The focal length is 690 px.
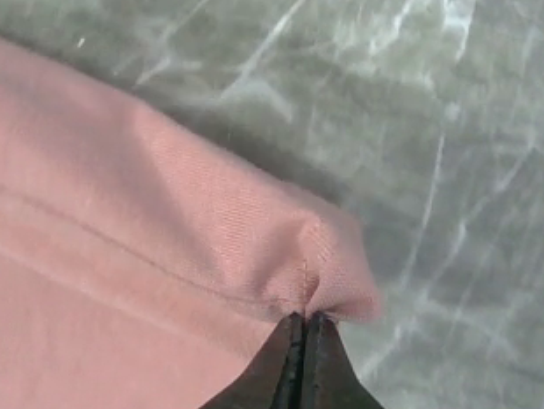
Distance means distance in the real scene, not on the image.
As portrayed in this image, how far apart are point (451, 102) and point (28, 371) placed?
17.1 centimetres

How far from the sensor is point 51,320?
0.23 m

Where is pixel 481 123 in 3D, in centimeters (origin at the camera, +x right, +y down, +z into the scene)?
(7.3, -2.8, 23.6)

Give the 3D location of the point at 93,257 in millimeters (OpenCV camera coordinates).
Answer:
(-56, 17, 225)

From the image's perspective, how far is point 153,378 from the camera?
24.0 centimetres

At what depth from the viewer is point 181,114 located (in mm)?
230

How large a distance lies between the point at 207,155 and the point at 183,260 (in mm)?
34

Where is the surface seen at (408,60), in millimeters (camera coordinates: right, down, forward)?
(45, -48, 230)

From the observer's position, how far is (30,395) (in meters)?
0.24

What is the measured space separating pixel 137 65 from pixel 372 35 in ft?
0.25

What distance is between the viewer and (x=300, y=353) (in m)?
0.12

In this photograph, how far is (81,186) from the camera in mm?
217

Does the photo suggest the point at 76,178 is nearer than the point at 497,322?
Yes

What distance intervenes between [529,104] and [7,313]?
0.624 ft

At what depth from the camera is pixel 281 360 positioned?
11.6 cm

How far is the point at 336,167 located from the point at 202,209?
5.1cm

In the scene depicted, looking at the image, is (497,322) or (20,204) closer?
(20,204)

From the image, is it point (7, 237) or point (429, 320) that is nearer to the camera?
point (7, 237)

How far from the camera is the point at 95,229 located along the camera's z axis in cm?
22.0

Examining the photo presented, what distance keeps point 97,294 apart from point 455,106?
0.14 m

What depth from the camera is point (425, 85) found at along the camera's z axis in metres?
0.23
